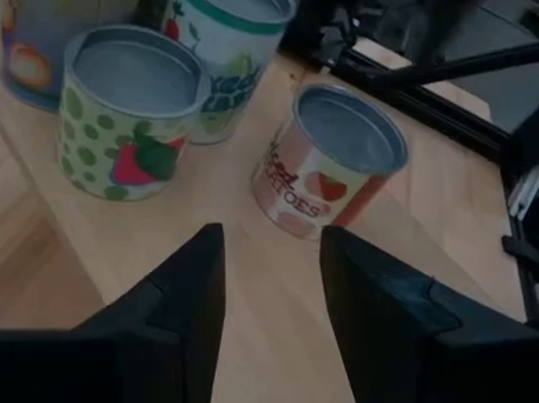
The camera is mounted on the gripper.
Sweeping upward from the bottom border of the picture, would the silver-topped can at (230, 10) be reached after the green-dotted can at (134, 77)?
Yes
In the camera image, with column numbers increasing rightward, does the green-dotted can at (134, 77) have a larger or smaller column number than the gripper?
Smaller
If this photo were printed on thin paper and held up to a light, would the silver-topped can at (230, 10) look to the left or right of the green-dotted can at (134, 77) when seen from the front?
Right
